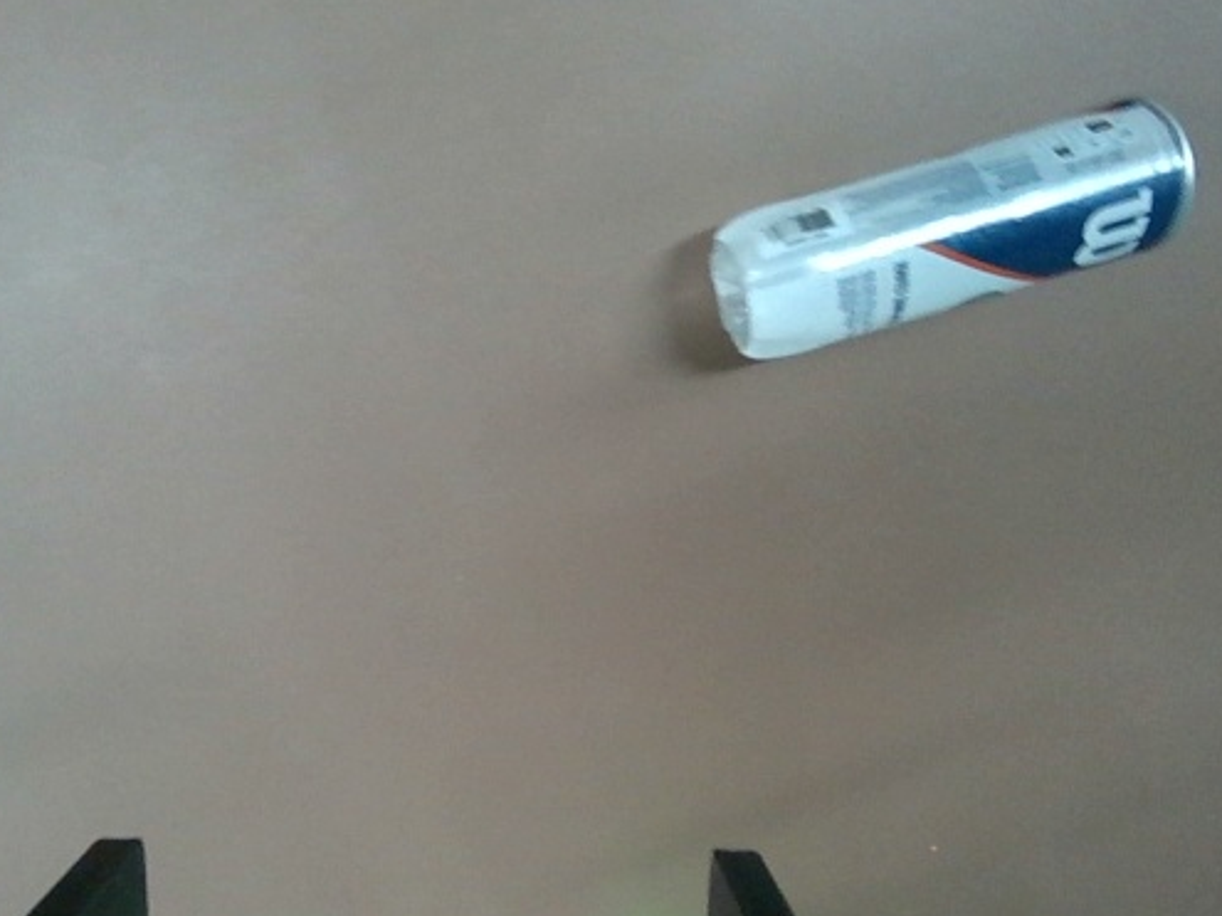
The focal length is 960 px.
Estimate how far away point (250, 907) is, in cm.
64.8
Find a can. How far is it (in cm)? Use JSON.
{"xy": [872, 255], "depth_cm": 45.0}
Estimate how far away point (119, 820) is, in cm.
62.0
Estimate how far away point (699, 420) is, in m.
0.549
